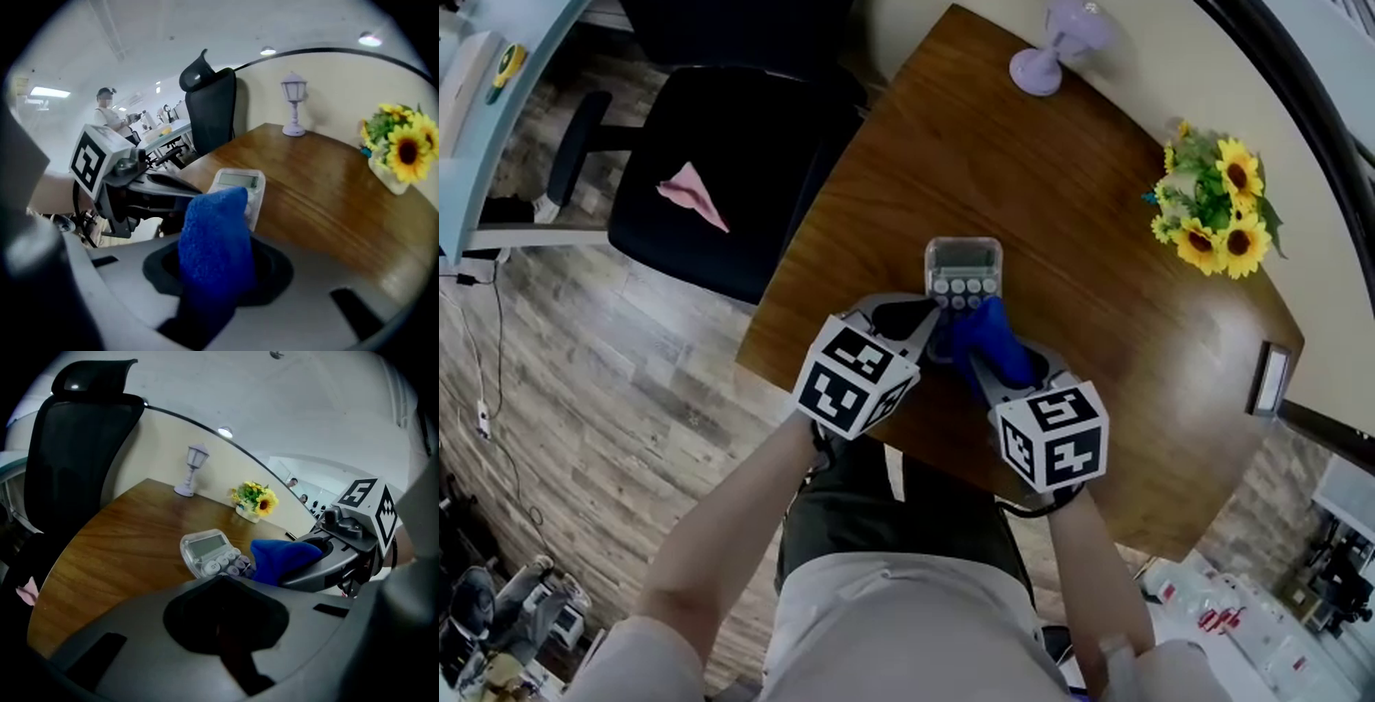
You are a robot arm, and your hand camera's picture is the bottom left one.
the surface at (x=217, y=555) range from camera (centimetres): 15.1
camera-to-surface at (x=298, y=440) distance (centimetres): 167.4
the calculator located at (x=209, y=552) distance to camera (centimetres): 14.9
point-to-point distance the surface at (x=199, y=501)–the calculator located at (x=209, y=552) (centimetres): 26.7
range to the surface at (x=267, y=512) (centimetres): 41.7
deeper of the surface at (x=311, y=517) and the surface at (x=311, y=499): surface at (x=311, y=499)
the surface at (x=213, y=473) depth value (centimetres): 42.2
lens-to-surface at (x=199, y=501) distance (centimetres): 37.6
